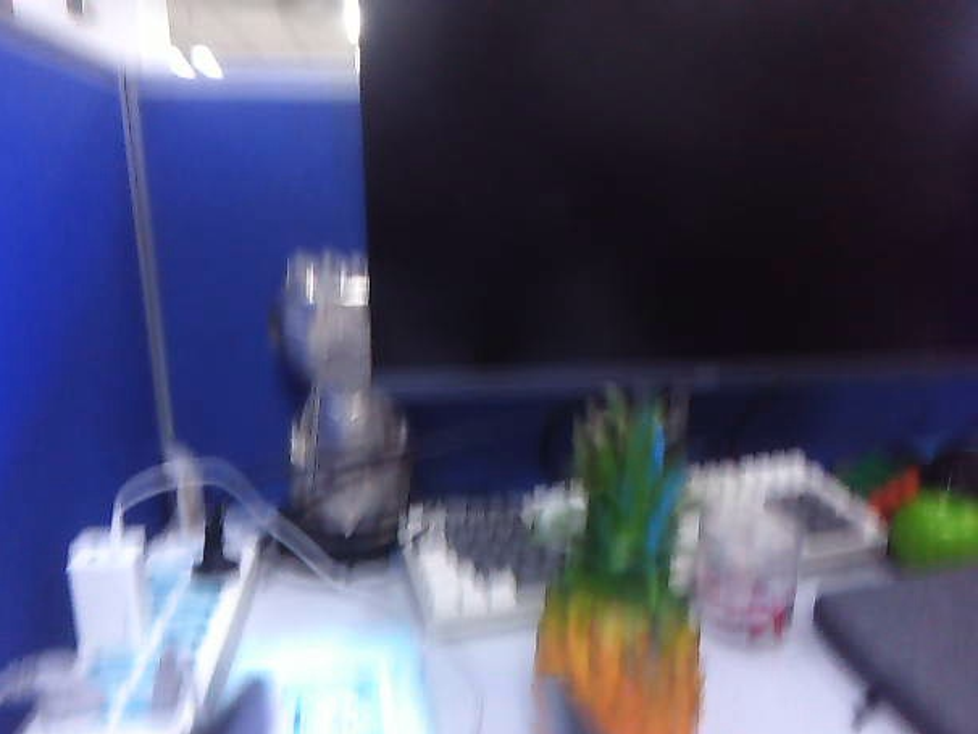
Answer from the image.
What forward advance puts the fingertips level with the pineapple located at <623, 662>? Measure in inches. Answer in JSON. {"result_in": 8.5}
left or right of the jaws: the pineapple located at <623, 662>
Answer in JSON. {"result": "right"}
